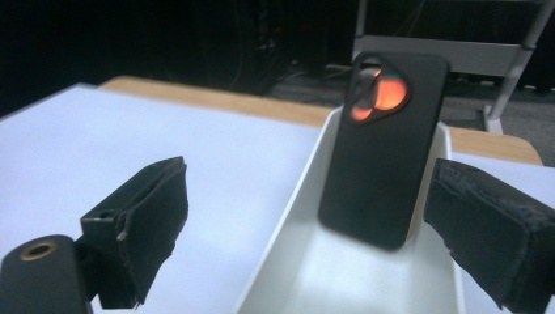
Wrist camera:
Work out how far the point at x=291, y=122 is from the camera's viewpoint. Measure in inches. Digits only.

18.5

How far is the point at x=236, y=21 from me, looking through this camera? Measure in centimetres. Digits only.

141.5

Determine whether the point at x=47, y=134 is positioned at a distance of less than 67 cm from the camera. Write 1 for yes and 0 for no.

1

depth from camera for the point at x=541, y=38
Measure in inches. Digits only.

64.4

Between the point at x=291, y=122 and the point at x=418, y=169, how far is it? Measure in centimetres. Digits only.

26.2

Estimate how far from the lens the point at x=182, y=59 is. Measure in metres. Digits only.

1.592

